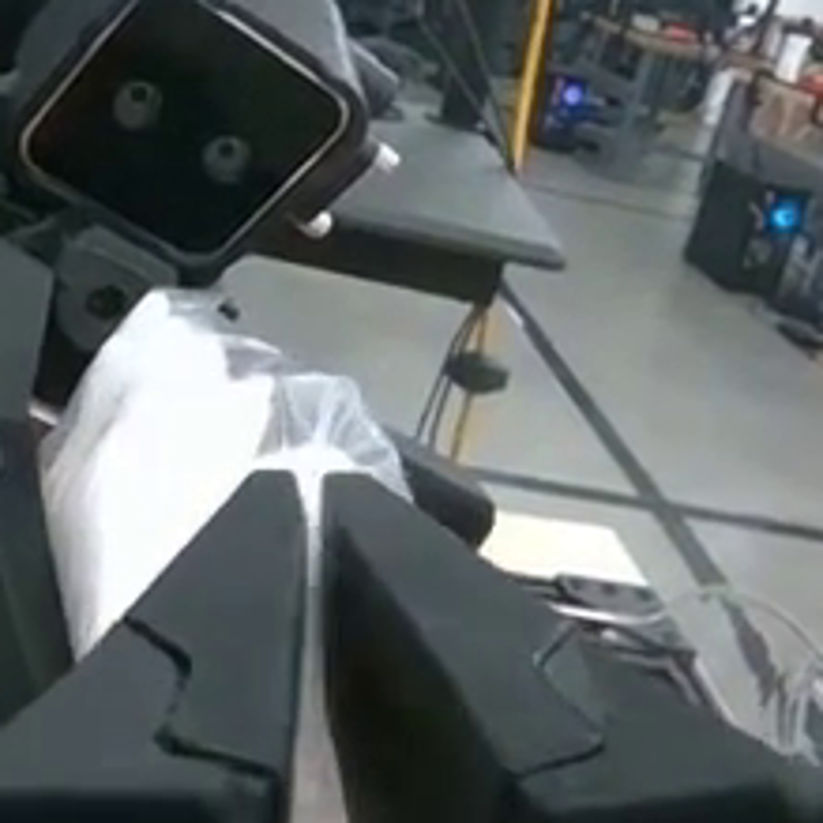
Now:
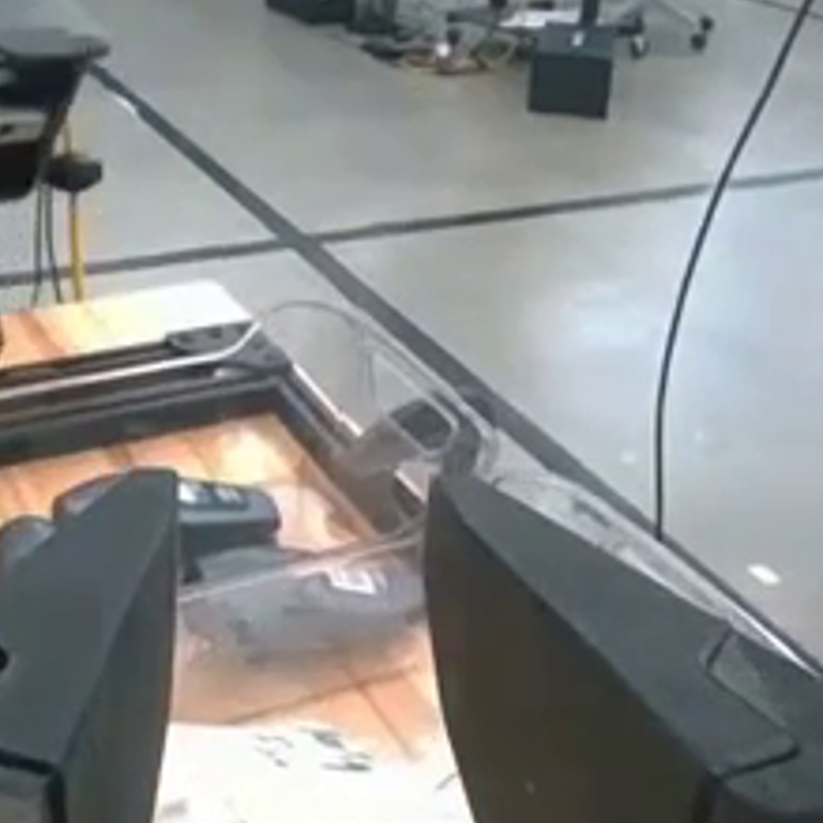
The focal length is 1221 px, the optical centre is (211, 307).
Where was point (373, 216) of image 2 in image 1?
[748, 505]
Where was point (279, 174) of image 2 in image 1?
[655, 431]
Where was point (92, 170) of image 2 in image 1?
[497, 377]
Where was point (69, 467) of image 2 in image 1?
hidden
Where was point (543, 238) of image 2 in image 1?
out of view
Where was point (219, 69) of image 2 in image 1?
[617, 308]
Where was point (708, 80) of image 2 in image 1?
out of view
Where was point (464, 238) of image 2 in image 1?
out of view
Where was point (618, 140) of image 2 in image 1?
out of view
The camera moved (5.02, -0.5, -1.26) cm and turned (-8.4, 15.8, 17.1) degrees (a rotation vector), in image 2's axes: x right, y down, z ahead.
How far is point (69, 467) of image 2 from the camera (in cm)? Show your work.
In image 1: hidden, so can't triangulate
Depth by eye ≈ 66.9 cm
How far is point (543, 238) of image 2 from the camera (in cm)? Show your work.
In image 1: out of view, so can't triangulate
Depth by eye ≈ 327.8 cm
